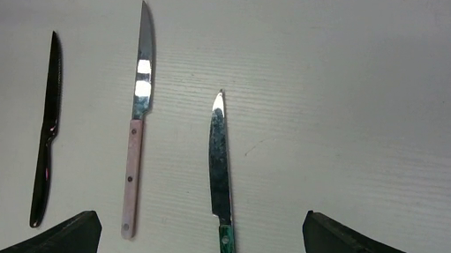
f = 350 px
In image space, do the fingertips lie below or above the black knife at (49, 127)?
below
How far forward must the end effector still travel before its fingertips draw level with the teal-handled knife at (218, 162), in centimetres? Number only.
12.4
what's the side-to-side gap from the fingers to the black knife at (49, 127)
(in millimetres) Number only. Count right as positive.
-163
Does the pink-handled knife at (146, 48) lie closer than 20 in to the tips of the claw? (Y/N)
Y
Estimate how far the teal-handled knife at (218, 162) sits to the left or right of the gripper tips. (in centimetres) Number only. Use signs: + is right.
1.6
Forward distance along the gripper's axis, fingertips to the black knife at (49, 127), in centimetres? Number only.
19.8
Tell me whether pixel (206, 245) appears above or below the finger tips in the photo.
below
